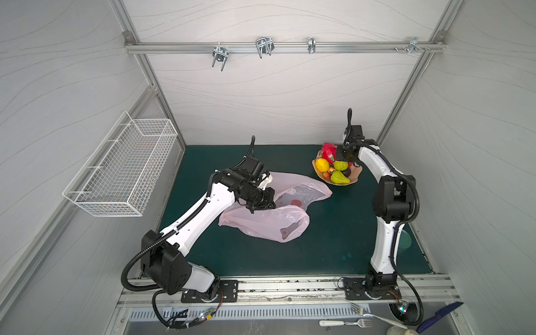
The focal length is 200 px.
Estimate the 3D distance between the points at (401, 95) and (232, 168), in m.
0.93
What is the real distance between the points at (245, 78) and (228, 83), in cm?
8.5
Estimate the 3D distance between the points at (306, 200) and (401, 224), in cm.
45.0
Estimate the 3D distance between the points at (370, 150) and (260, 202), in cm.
41.8
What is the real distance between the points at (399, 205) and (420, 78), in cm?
69.0
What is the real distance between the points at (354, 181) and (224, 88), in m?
0.78
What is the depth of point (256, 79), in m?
0.95
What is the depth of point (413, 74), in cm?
93.1
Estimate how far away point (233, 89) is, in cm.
99.0
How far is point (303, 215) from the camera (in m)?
0.73
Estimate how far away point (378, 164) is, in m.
0.65
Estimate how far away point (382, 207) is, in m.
0.58
